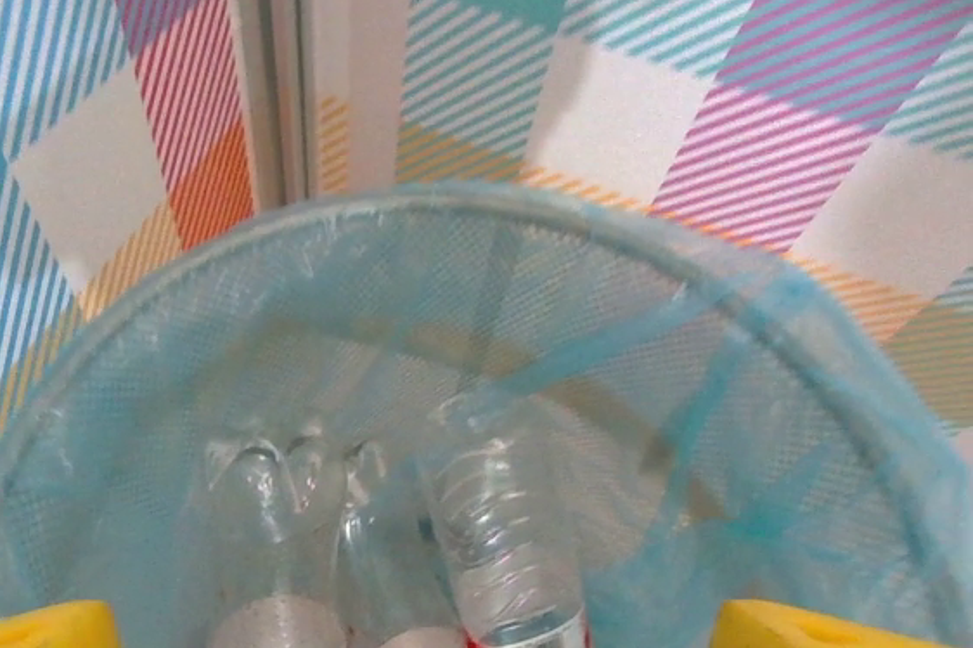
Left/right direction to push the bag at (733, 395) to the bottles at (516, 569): left.
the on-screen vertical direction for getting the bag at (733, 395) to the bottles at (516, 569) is down
